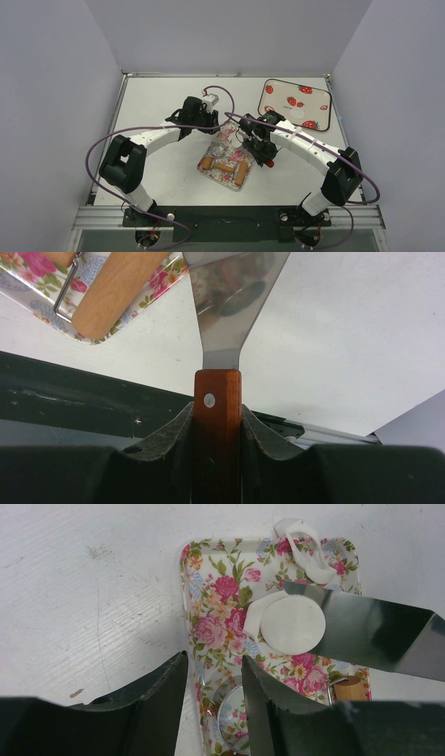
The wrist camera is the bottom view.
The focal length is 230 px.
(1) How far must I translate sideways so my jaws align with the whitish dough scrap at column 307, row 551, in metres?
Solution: Right by 0.106 m
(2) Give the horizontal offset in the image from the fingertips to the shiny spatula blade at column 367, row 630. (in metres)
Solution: Right by 0.140 m
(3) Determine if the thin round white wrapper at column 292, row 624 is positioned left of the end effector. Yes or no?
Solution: No
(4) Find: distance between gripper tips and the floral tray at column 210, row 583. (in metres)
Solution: 0.111 m
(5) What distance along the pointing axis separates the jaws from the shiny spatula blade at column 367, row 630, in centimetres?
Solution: 5.4 cm
